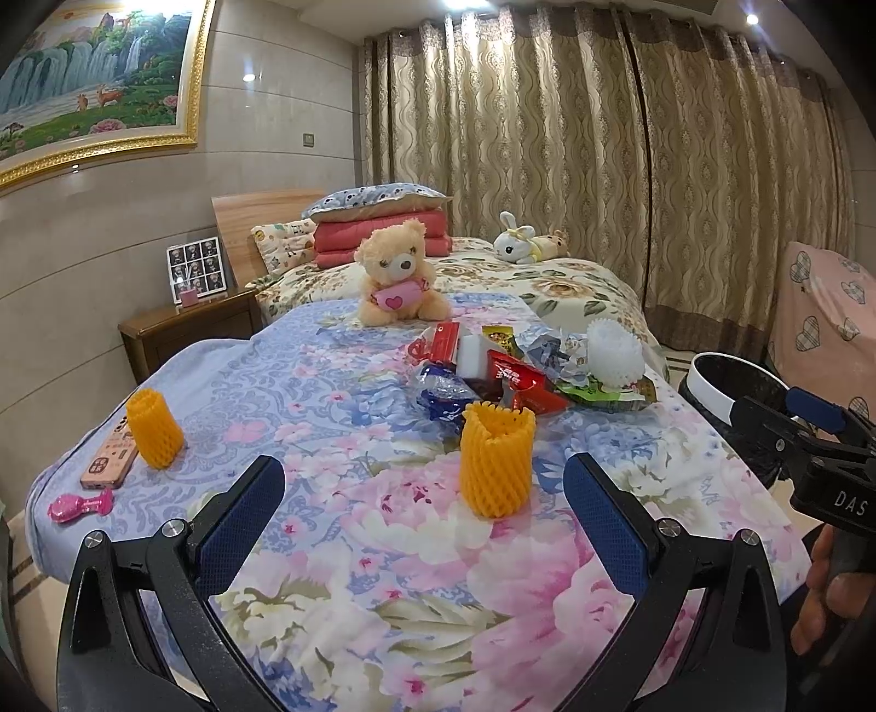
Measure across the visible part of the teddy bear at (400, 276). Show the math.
Actual size ≈ 18.9 cm
Endpoints: (396, 224), (405, 320)
Size in the image = √((405 - 396)² + (320 - 224)²) = 96 px
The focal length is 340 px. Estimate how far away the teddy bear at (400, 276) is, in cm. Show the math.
Depth = focal length · actual size / size in the image = 340 · 18.9 / 96 = 66.9 cm
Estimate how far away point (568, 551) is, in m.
0.19
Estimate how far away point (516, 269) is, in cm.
107.8
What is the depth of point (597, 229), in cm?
162.3
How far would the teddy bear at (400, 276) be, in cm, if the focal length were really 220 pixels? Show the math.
Depth = focal length · actual size / size in the image = 220 · 18.9 / 96 = 43.3 cm
